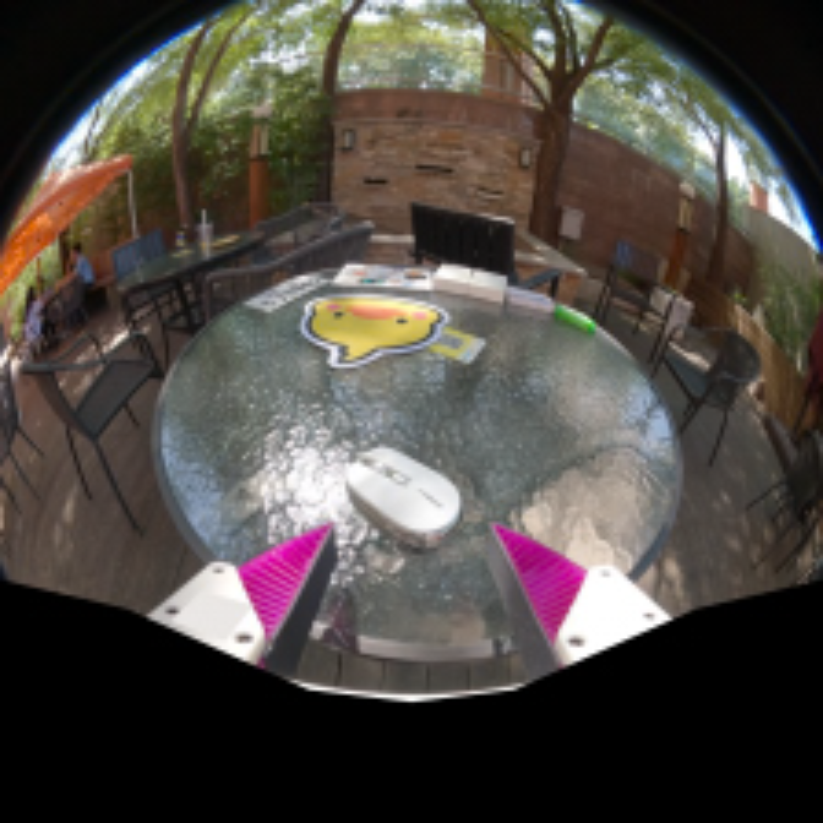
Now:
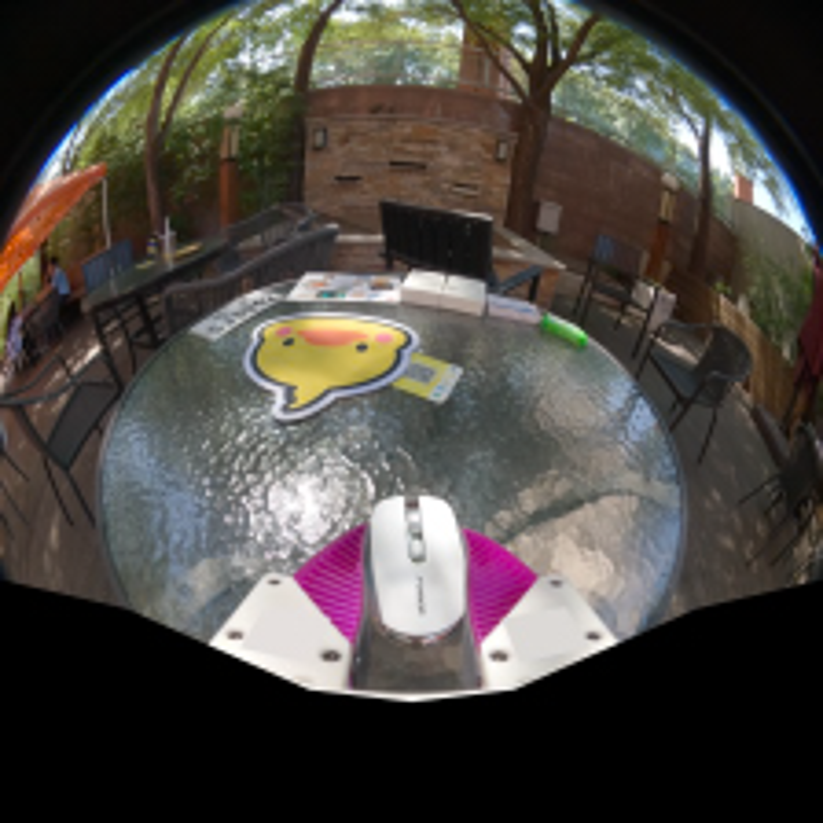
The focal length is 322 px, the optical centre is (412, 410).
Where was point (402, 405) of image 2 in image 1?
[437, 362]
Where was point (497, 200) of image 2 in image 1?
[522, 205]
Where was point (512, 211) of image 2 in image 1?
[535, 217]
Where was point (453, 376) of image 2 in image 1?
[478, 345]
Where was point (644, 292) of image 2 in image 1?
[662, 298]
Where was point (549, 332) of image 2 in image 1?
[561, 320]
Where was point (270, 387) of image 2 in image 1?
[324, 346]
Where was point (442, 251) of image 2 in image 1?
[468, 251]
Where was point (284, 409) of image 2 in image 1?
[339, 361]
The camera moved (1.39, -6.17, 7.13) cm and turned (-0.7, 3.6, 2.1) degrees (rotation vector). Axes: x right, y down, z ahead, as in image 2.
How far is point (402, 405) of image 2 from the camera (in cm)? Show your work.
Match in image 1: (437, 362)
Lens distortion: small
Corrected for the turn = (437, 362) rotated by (0.7, -3.6, -2.1) degrees = (415, 358)
Shift in y = 358 - 405 = -47 px
Pixels from centre = 358 - 410 = -52 px
Depth = (focal length * move down - pixels from centre * move ahead) / shift = (322 * (-6.17) - (-52) * 7.13) / (-47) = (-1986.74 - (-370.76)) / (-47) = -1615.98 / (-47) = 34.4 cm
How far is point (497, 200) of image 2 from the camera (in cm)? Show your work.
Match in image 1: (522, 205)
Lens distortion: too large to triangulate
Depth ≈ 336.3 cm
